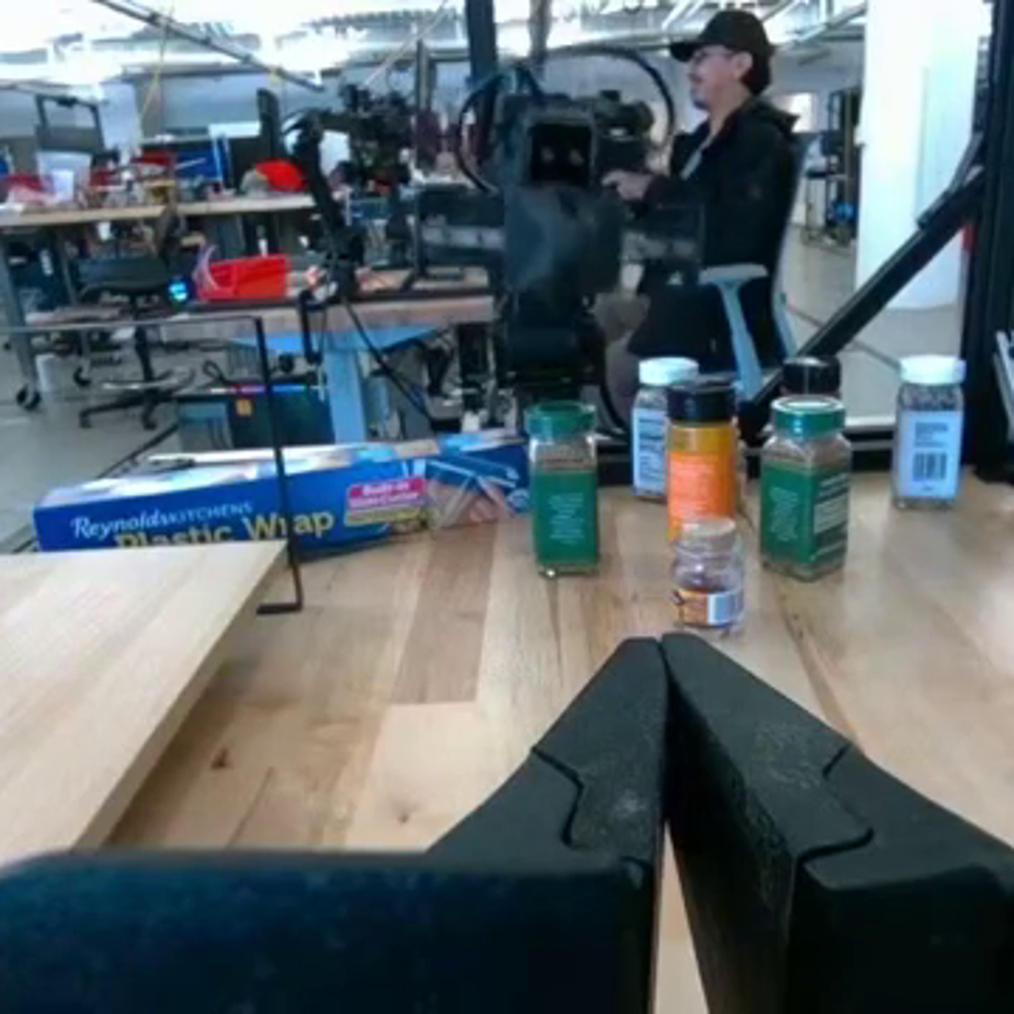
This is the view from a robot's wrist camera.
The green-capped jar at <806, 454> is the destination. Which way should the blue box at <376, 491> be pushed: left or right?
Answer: right
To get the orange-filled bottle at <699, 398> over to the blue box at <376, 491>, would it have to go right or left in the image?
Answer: left
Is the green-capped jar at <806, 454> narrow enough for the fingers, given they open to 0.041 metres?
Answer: nope
